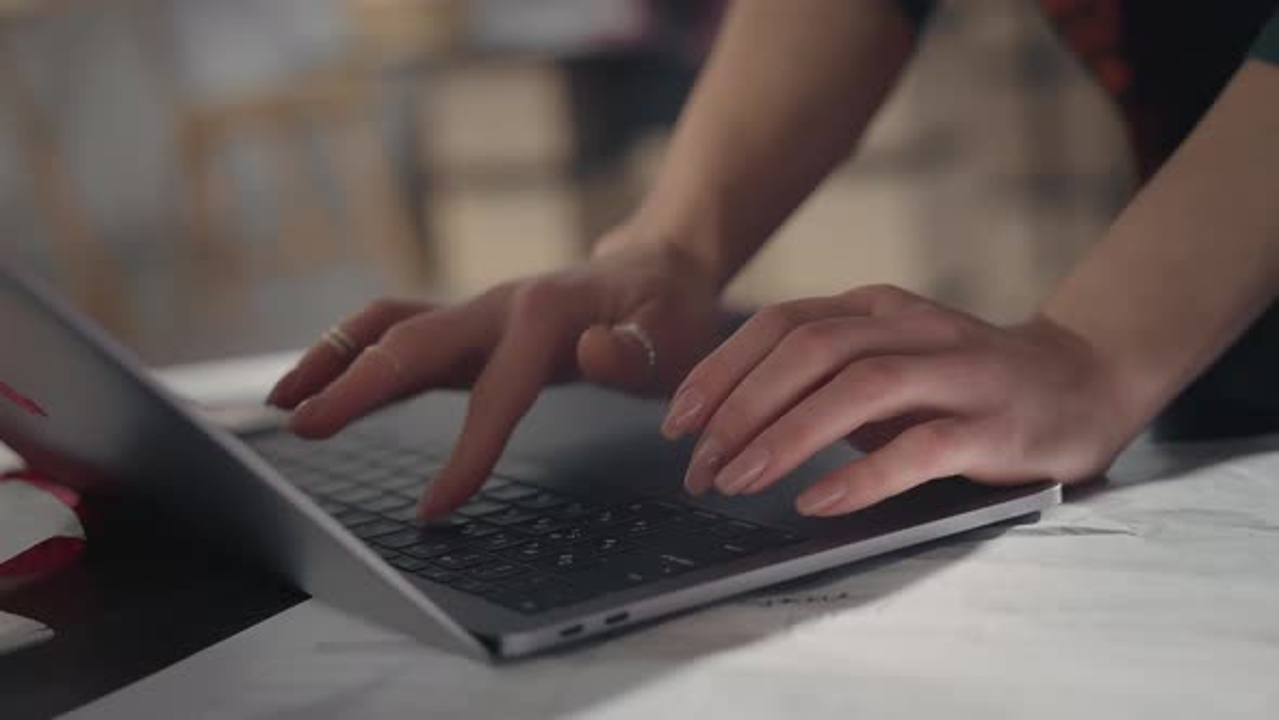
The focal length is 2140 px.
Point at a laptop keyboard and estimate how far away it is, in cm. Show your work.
Position in the image: (510, 525)
Endpoints: (250, 443), (801, 538)
Apparent size = √((801 - 250)² + (538 - 443)²) = 559 px
True size ≈ 19.5 cm
Depth = focal length · true size / apparent size = 2140 · 19.5 / 559 = 74.7 cm
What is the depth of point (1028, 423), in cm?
78.5
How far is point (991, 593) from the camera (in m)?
0.702
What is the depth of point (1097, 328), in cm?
83.9
